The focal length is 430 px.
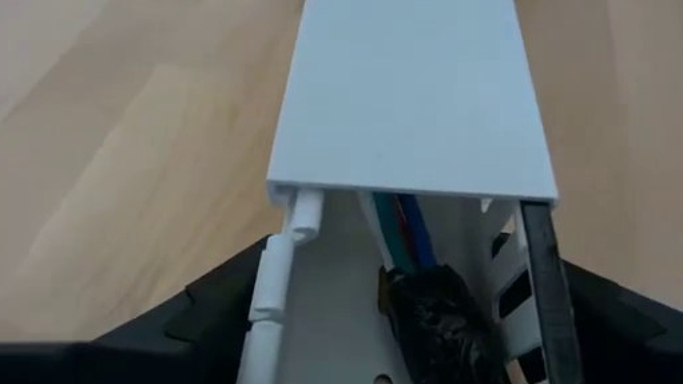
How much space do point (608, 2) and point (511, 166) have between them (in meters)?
0.15

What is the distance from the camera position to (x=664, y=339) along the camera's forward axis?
5.8cm

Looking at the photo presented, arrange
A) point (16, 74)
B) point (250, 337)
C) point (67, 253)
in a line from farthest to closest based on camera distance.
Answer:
point (16, 74) > point (67, 253) > point (250, 337)

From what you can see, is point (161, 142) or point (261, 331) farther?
point (161, 142)

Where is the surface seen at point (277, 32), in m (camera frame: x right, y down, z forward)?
(-0.026, -0.065, 0.175)

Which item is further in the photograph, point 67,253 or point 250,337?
point 67,253

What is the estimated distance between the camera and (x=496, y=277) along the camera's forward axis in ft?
0.28

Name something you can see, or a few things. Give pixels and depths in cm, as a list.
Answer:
- dark wad (437, 321): 8.5 cm
- thin dark strip (544, 301): 6.9 cm

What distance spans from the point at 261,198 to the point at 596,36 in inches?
5.57

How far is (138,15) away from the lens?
0.615 feet

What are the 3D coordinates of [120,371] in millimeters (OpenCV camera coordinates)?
(-22, 18, 43)

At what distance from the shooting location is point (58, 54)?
0.18 m

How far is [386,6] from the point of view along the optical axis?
101mm

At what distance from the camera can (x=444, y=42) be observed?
94mm

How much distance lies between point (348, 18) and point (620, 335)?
0.08 metres

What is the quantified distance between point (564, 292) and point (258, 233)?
8.2 cm

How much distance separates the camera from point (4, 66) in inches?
6.83

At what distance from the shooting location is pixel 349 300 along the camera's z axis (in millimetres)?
111
